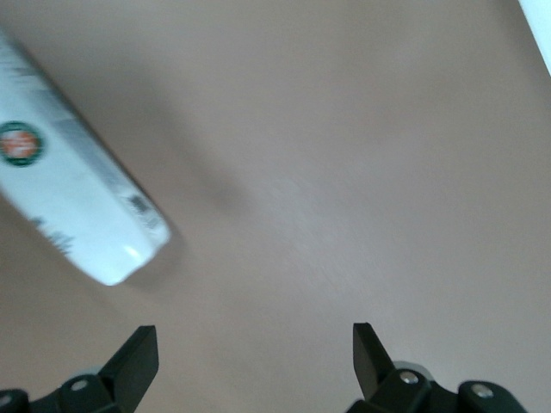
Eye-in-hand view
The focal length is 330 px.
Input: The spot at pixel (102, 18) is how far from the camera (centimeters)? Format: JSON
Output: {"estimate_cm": 27.3}
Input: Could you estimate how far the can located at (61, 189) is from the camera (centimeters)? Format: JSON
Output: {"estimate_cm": 22.4}
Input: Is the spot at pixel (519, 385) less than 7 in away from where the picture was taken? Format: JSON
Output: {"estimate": false}
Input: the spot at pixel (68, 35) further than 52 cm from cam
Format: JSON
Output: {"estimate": false}
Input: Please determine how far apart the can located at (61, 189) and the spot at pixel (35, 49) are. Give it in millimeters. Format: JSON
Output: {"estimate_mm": 134}
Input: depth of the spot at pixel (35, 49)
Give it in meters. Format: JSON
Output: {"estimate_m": 0.268}
